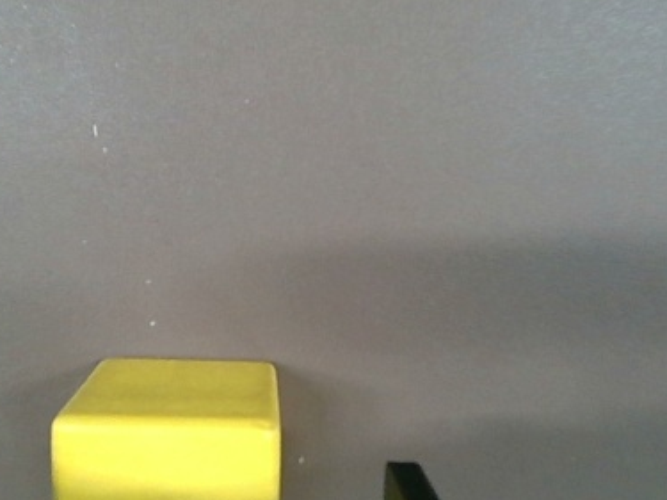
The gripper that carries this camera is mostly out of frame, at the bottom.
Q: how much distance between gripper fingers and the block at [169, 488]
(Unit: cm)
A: 1.8 cm
